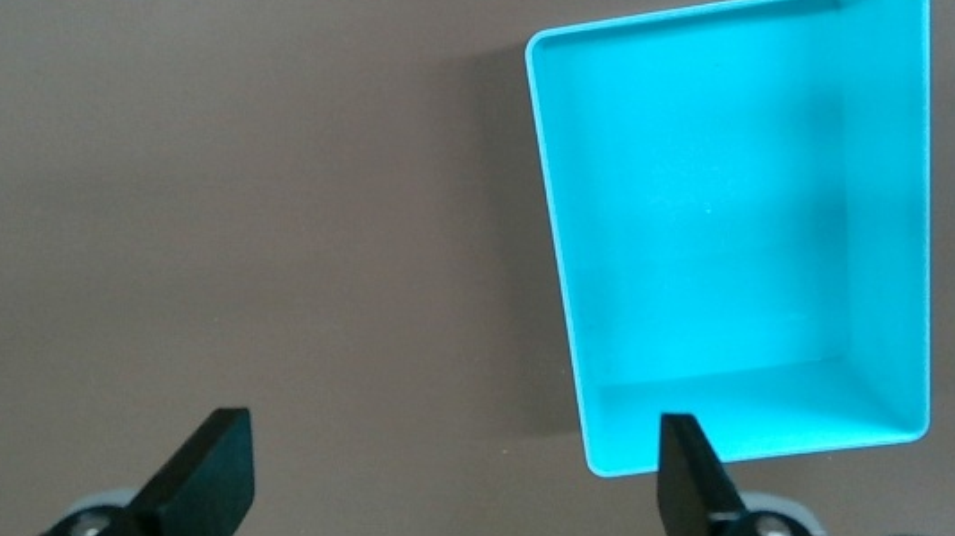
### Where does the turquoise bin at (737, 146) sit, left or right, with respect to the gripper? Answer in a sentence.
Relative to the gripper, the turquoise bin at (737, 146) is on the right.

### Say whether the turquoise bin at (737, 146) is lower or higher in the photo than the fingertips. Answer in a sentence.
The turquoise bin at (737, 146) is higher in the photo.

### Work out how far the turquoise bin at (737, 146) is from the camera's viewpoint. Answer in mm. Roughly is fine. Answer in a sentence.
In this image, the depth of the turquoise bin at (737, 146) is roughly 534 millimetres.

